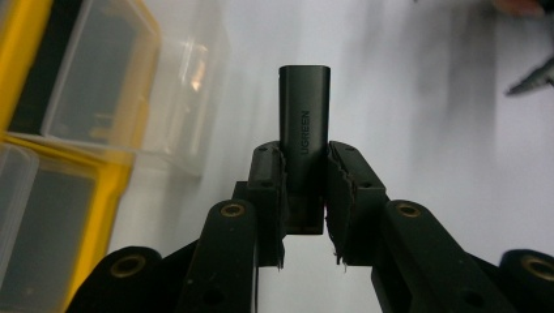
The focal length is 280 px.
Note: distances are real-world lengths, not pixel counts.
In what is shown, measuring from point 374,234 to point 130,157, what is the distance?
186mm

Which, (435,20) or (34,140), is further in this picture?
(435,20)

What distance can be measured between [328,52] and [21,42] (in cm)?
21.7

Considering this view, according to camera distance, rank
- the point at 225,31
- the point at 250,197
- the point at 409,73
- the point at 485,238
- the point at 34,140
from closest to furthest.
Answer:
the point at 250,197 < the point at 34,140 < the point at 485,238 < the point at 409,73 < the point at 225,31

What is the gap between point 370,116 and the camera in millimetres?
244

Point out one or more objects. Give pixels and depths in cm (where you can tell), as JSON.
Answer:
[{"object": "yellow organizer", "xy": [105, 183], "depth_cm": 22.0}, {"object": "clear drawer", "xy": [190, 85]}, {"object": "small adapter", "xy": [303, 131], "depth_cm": 8.7}]

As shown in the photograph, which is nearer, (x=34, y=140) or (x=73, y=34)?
(x=34, y=140)

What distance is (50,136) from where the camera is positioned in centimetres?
15.0

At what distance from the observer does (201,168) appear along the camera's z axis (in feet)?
0.80

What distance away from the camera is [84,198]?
0.21m

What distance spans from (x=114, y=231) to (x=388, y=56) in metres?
0.28

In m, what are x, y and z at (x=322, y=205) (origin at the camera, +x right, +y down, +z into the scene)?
(0.015, 0.016, 0.093)

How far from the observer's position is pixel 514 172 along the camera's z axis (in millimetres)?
226

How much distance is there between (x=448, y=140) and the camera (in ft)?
0.77

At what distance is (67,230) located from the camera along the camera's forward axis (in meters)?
0.20

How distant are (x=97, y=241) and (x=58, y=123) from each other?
0.10 m

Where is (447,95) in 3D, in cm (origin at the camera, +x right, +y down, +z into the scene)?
(14.9, -5.2, 24.4)

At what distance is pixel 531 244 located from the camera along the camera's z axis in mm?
214
